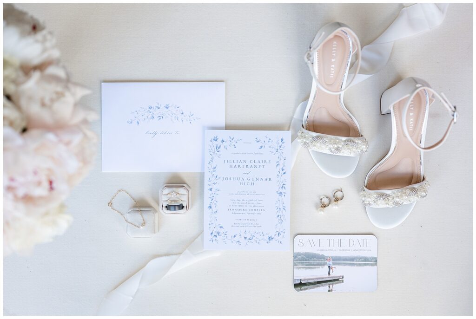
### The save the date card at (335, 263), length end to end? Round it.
Approximately 12 centimetres.

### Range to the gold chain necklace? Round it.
That's 58 centimetres.

